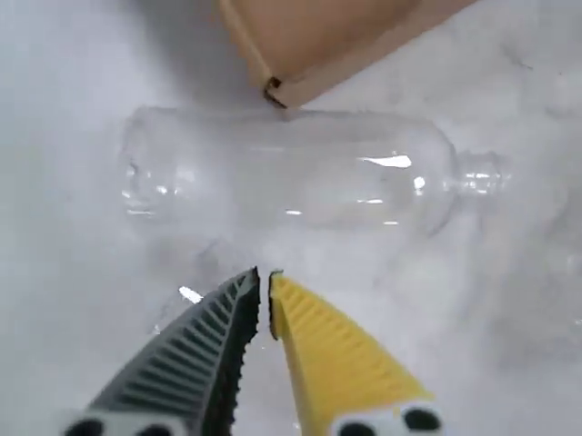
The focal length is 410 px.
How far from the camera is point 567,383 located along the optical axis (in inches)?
6.17

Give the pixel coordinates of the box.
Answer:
[364, 57]

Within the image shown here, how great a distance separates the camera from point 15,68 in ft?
0.547

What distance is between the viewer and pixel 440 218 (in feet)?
0.513

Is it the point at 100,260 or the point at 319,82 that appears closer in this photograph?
the point at 319,82

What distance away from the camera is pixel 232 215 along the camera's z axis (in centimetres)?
16.4

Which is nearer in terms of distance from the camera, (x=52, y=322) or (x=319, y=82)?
(x=319, y=82)

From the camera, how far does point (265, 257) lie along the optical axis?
0.164 meters

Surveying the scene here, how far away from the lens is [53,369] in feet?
0.580

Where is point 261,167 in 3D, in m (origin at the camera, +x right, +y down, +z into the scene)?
(-0.012, -0.020, 0.162)

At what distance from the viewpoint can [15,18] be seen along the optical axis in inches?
6.49

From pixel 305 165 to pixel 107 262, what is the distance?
0.091 m

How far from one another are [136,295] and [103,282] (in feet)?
0.050

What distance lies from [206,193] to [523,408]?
0.149 metres

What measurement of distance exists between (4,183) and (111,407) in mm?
137

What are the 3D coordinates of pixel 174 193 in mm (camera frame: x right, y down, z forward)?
(-48, -10, 165)

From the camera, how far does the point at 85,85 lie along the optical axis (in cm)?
16.5
